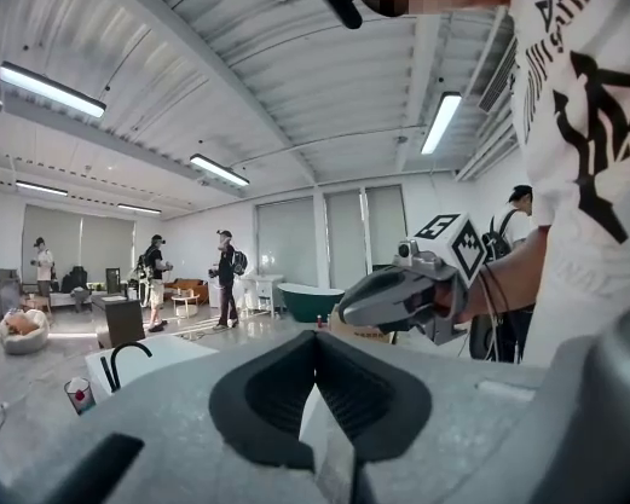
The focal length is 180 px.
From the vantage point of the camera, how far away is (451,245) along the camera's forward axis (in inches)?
6.77

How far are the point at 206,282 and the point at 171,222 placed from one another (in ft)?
8.396

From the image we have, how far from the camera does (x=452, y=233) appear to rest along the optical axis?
17.5 centimetres

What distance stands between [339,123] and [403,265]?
2.578 meters

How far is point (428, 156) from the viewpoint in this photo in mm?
2903

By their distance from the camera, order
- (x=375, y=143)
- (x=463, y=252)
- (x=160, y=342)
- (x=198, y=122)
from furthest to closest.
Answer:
(x=375, y=143)
(x=198, y=122)
(x=160, y=342)
(x=463, y=252)

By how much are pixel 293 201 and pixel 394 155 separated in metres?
2.451

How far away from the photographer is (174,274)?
16.673ft

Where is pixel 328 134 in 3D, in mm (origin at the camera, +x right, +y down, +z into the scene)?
(195, -1702, 2361)

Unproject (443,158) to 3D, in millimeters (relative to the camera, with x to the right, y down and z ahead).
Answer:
(2510, -1801, 2895)

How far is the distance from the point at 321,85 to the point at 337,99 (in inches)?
11.50

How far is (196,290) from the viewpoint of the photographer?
428.1 cm

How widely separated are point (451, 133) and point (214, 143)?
3592 millimetres

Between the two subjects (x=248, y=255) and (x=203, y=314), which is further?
(x=248, y=255)

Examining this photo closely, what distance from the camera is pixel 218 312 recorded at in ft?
12.521

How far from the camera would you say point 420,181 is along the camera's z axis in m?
3.436

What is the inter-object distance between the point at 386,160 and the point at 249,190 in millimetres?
3188

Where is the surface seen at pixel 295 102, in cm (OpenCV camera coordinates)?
(-21.8, -169.7, 170.1)

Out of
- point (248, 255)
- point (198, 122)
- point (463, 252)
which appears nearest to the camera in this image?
point (463, 252)

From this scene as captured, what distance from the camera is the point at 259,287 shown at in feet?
12.493

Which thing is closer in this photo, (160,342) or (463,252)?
(463,252)

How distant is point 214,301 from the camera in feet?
13.864

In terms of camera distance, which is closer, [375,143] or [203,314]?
[375,143]
